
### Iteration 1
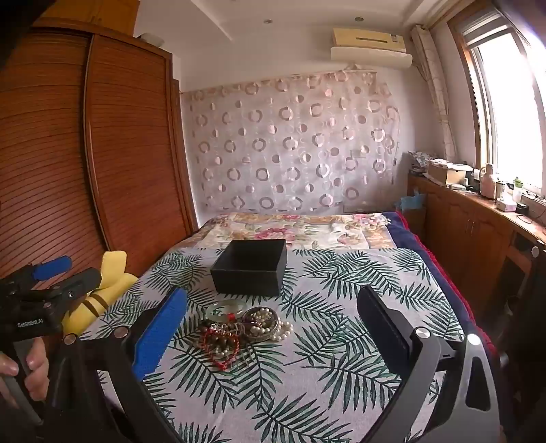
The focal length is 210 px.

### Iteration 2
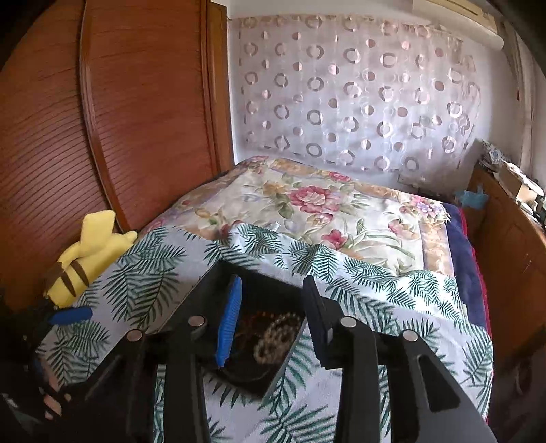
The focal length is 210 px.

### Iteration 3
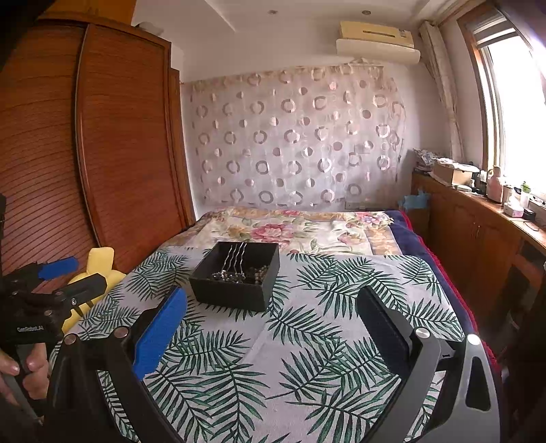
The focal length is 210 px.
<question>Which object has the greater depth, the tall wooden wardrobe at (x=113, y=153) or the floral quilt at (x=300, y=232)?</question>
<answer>the floral quilt</answer>
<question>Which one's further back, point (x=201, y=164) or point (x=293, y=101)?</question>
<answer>point (x=201, y=164)</answer>
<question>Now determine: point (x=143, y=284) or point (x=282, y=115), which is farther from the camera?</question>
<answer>point (x=282, y=115)</answer>
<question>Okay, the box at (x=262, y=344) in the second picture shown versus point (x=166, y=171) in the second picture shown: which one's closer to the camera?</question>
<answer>the box at (x=262, y=344) in the second picture shown</answer>
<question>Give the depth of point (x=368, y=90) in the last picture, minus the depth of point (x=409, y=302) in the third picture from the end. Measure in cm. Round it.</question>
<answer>130 cm</answer>
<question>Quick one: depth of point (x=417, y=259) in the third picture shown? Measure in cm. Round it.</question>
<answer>about 38 cm</answer>
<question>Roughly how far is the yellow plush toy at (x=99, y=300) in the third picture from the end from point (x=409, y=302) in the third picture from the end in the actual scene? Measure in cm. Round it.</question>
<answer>about 87 cm</answer>
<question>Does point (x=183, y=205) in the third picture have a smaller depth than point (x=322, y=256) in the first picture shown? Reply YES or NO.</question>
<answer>NO</answer>
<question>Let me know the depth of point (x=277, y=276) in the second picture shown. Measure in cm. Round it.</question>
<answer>about 24 cm</answer>
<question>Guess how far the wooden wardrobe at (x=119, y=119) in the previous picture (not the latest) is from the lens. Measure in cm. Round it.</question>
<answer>about 60 cm</answer>
